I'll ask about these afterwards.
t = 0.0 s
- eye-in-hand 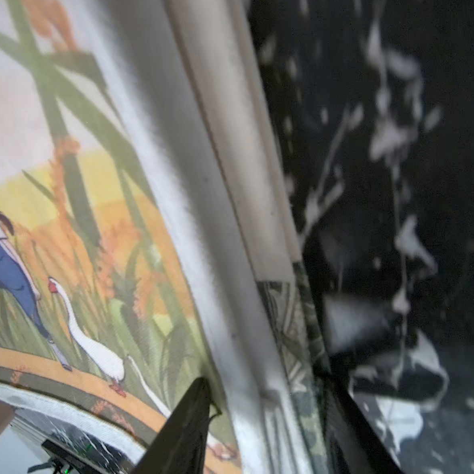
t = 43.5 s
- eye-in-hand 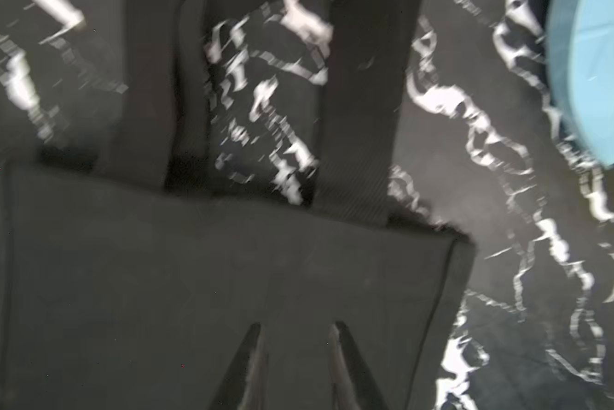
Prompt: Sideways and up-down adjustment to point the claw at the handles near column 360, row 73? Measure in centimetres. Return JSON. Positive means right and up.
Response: {"right_cm": 3.2, "up_cm": 5.1}

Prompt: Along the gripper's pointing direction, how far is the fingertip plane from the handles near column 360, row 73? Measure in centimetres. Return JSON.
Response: {"estimate_cm": 11.5}

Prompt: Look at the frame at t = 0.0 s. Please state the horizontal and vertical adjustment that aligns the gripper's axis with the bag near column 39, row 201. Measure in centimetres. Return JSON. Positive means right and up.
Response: {"right_cm": -8.8, "up_cm": 5.3}

